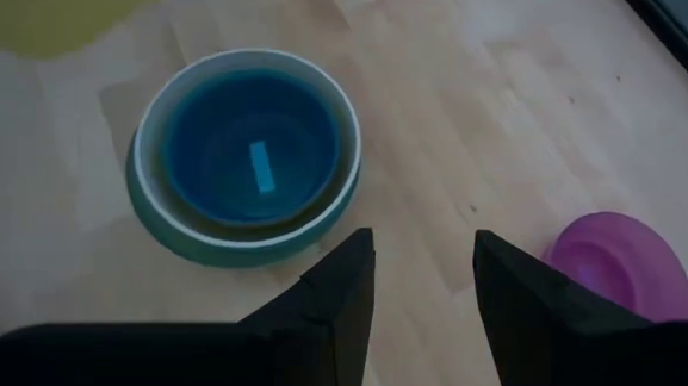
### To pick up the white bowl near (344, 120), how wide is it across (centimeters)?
15.8 cm

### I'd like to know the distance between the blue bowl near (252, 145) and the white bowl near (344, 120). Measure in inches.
Around 3.2 in, point to point.

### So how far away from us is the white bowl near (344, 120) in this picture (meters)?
Estimated at 0.288 m.

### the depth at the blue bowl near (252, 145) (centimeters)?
I'd say 31.1 cm.

